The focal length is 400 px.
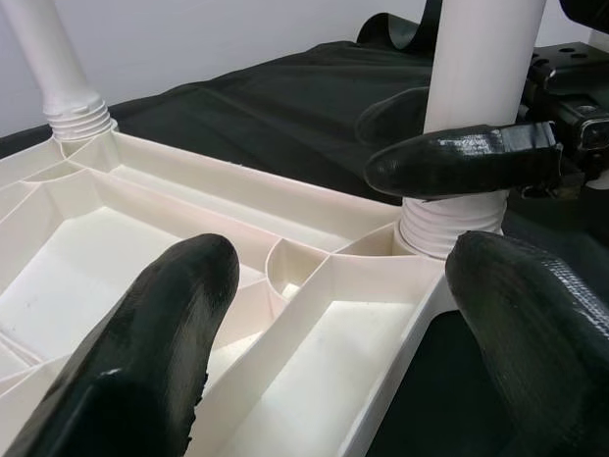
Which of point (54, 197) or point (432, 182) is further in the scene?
point (54, 197)

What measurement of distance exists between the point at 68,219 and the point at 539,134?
31.4 centimetres

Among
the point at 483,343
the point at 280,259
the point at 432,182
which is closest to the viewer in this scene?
the point at 483,343

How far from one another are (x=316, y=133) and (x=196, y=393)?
0.327m

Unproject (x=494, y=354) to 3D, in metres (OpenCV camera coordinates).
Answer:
(0.039, 0.026, 0.080)

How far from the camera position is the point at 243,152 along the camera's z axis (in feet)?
1.188

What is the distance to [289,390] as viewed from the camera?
0.561 feet

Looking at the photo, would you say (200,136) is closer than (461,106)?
No

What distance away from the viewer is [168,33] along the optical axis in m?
0.541

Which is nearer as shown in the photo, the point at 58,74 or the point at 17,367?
the point at 17,367

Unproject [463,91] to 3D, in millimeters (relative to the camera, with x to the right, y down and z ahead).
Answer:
(67, -57, 165)

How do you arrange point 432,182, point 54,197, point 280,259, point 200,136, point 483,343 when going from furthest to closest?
point 200,136 > point 54,197 > point 280,259 > point 432,182 > point 483,343

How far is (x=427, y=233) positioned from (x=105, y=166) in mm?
277

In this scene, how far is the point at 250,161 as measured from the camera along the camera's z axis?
0.347m

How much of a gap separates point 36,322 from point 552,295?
9.60 inches

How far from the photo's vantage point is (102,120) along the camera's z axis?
34.7 centimetres

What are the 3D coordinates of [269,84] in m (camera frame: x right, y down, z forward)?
(-0.043, -0.176, 0.487)

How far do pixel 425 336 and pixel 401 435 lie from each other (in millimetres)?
51

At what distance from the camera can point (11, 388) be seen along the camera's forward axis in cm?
15.9

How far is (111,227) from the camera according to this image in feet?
0.964

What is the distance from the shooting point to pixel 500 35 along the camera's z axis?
5.94 inches

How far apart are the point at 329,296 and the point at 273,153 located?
0.188m

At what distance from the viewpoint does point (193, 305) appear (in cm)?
7.1
